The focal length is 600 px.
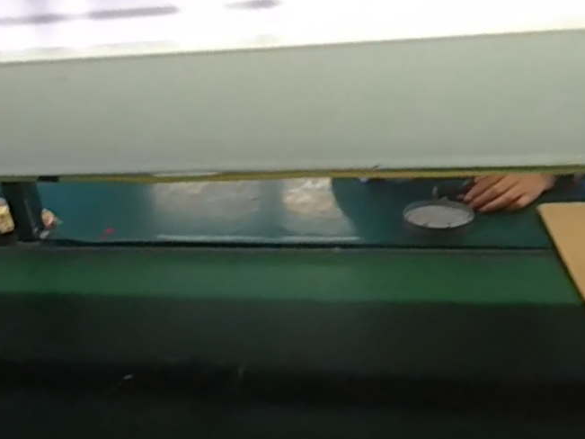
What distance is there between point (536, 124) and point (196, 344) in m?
0.63

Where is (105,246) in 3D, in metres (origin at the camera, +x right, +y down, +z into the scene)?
(-0.334, 0.048, 1.048)

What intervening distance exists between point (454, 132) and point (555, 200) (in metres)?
0.96

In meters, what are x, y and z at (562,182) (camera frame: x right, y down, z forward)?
(0.477, -0.061, 1.137)

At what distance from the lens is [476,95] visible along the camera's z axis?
231 mm

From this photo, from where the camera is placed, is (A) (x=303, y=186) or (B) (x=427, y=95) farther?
(A) (x=303, y=186)

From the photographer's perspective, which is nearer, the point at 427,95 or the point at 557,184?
the point at 427,95

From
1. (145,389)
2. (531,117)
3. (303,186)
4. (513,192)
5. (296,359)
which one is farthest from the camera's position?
(303,186)

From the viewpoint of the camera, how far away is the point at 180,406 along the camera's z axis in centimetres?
71.3

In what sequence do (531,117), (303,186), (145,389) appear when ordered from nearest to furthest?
1. (531,117)
2. (145,389)
3. (303,186)

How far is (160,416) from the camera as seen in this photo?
694 mm

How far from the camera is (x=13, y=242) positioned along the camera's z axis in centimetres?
107.6

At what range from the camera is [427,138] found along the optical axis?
0.786 feet

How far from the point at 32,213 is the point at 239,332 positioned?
0.49 meters

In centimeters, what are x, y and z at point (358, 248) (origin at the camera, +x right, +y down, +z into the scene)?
(10.7, 5.1, 101.1)

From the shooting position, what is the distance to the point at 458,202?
1.08m

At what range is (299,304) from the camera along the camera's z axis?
0.89 metres

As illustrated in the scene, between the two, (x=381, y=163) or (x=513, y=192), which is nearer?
(x=381, y=163)

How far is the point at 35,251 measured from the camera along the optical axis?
105.3cm

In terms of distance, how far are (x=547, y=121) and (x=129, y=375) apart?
0.64 m

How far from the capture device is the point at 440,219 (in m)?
1.04

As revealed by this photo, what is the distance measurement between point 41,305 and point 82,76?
72.8cm

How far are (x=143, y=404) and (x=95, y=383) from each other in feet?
0.26
